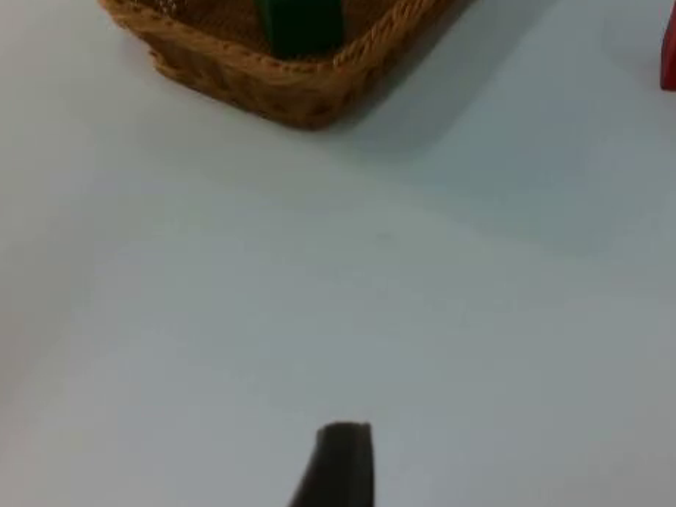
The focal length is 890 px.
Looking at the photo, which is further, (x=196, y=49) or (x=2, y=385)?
(x=196, y=49)

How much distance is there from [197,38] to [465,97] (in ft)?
0.589

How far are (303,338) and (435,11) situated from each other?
272mm

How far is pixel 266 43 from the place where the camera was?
2.036 feet

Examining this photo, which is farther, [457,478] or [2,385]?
[2,385]

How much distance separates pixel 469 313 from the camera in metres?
0.479

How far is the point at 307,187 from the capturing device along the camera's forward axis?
54.4cm

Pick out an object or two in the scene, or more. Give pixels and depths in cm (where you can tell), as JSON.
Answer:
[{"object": "green cube", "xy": [297, 0], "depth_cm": 57.6}, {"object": "wicker basket", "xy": [160, 5]}]

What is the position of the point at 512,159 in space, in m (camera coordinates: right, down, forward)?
(0.108, -0.058, 0.555)

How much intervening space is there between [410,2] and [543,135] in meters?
0.118

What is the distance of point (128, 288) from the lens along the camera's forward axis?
496mm

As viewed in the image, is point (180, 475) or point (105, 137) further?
point (105, 137)

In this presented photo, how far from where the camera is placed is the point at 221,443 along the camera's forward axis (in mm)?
433

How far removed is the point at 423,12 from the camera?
572 millimetres

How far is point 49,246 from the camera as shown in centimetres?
51.8

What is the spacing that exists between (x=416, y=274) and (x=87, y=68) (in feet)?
0.948

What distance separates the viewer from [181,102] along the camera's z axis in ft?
1.962

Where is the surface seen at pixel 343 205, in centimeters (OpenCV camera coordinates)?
(0.3, -2.9, 53.4)
